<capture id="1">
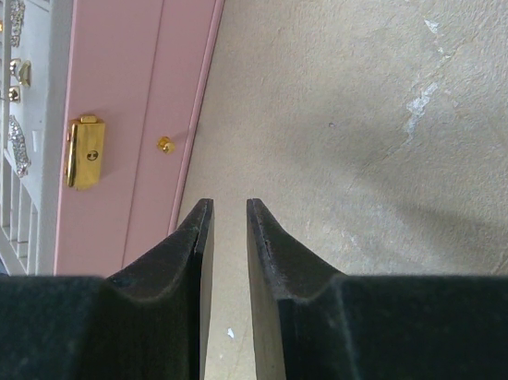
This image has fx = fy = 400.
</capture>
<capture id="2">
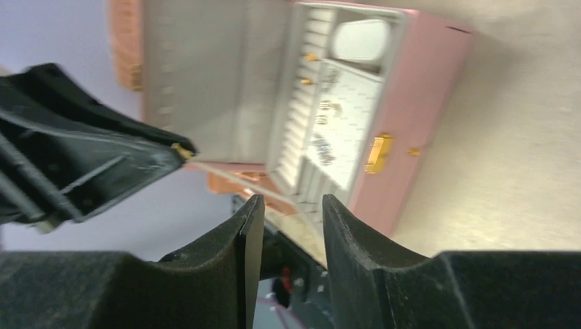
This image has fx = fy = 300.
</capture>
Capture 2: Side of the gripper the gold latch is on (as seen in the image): right
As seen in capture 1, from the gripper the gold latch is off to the left.
